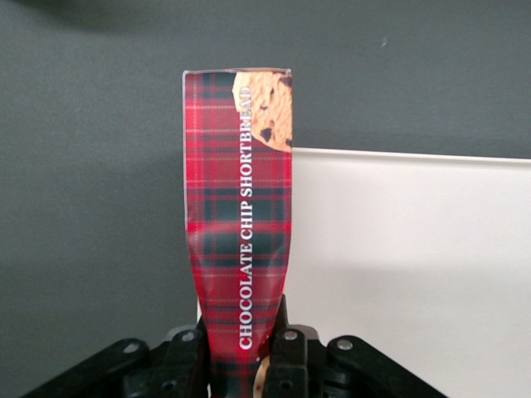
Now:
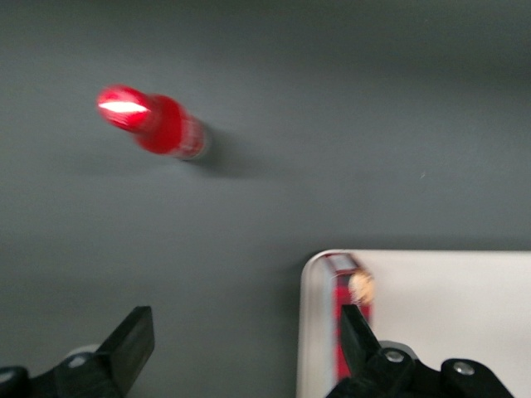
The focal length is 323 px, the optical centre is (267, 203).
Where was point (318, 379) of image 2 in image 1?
hidden
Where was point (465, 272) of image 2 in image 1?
[446, 180]
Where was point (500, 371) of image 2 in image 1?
[494, 316]
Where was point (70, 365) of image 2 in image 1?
on the gripper
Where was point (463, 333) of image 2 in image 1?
[446, 266]
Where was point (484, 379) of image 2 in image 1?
on the gripper
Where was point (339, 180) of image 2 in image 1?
[268, 41]
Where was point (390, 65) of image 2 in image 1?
out of view
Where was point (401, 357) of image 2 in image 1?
on the gripper
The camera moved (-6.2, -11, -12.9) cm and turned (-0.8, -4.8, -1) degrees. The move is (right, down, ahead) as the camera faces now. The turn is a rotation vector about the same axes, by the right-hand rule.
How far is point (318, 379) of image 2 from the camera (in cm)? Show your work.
In image 1: hidden, so can't triangulate
Depth ≈ 40.6 cm
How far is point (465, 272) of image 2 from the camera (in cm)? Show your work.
In image 1: (446, 180)
Lens distortion: small
Corrected for the turn = (446, 180) rotated by (0.8, 4.8, 1) degrees = (484, 178)
Shift in y = 178 - 272 = -94 px
Pixels from centre = 178 - 203 = -25 px
Depth = (focal length · move down - pixels from centre · move ahead) / shift = (323 · (-11) - (-25) · (-12.9)) / (-94) = (-3553 - 322.5) / (-94) = -3875.5 / (-94) = 41.2 cm
